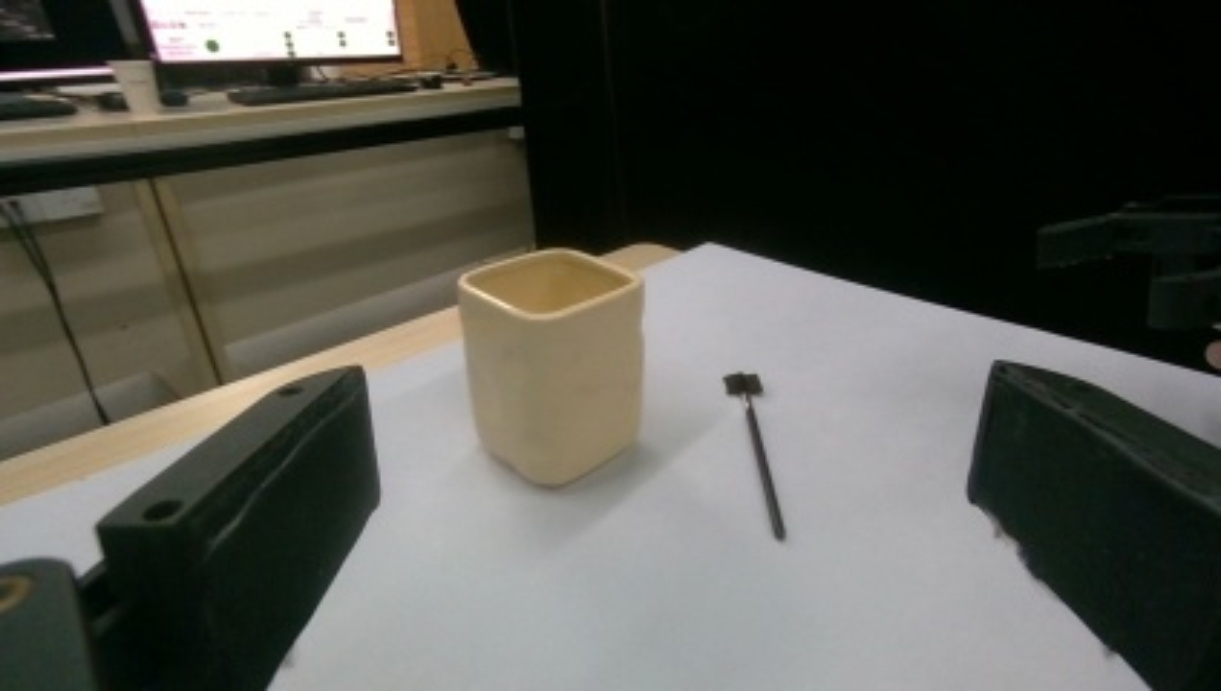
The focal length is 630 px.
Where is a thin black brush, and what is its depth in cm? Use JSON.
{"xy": [755, 450], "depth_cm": 38.1}
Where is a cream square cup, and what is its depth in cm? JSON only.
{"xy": [551, 358], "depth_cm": 30.7}
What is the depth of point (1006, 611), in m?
0.278
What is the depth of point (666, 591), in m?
0.288
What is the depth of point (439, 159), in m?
1.678
